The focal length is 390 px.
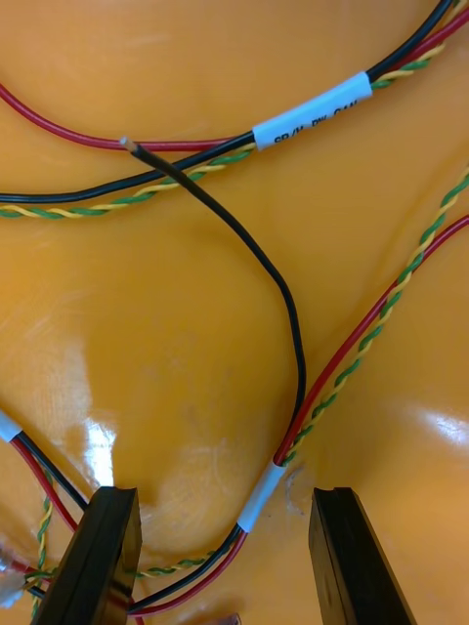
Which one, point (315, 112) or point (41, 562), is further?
point (41, 562)

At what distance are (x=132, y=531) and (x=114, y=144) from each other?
90mm

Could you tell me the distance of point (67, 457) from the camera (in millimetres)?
103

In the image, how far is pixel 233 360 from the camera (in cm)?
9.5

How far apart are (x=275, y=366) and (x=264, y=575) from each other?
0.072 m

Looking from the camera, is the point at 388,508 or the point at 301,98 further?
the point at 388,508

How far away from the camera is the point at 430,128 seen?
0.258 feet

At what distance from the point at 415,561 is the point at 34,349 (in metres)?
0.127

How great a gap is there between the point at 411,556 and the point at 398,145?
11.7 cm

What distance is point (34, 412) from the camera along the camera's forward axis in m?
0.099

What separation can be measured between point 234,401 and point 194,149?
0.197 feet

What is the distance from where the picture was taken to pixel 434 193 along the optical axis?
8.3 centimetres

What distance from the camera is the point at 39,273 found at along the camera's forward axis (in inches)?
3.44

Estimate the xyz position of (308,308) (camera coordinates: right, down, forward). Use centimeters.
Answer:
(1.9, -0.1, 9.1)

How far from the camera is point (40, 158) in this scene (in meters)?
0.080

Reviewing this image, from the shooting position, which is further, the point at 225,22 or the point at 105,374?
the point at 105,374

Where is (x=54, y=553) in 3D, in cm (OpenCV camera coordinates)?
(-5.1, 7.2, 11.4)

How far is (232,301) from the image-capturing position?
90 millimetres

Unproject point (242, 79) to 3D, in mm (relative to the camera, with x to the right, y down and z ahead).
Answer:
(3, -46, 75)

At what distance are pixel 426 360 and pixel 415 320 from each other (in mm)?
12

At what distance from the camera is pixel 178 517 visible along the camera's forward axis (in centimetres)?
11.0
